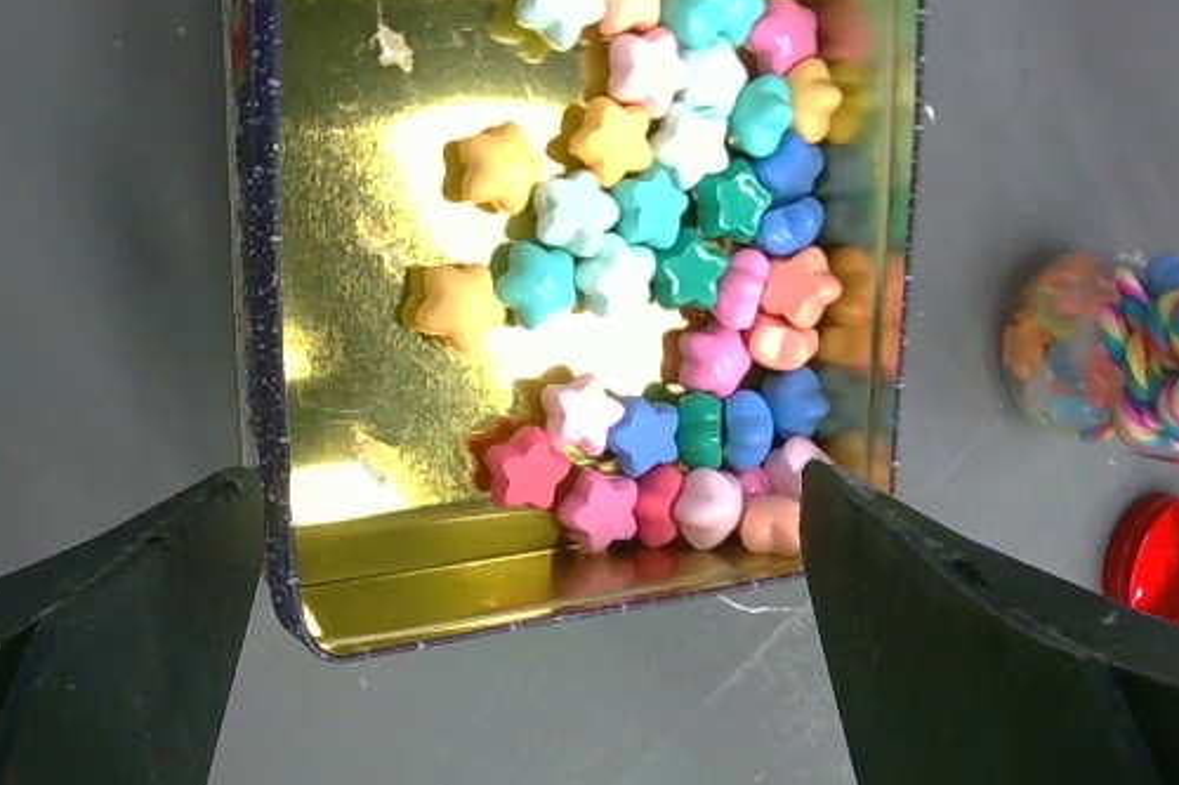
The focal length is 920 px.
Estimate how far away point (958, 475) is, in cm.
34.6
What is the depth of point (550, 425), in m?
0.25
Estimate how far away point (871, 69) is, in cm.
25.6
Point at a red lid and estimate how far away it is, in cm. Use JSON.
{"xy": [1166, 548], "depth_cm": 39.9}
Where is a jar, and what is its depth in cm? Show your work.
Pixel: (1135, 347)
Opposite edges: (1133, 255), (1133, 449)
Span in pixels = 449 - 255 = 194 px
Real span: about 6.6 cm
Depth = focal length * real span / span in pixels = 920 * 6.6 / 194 = 31.3 cm
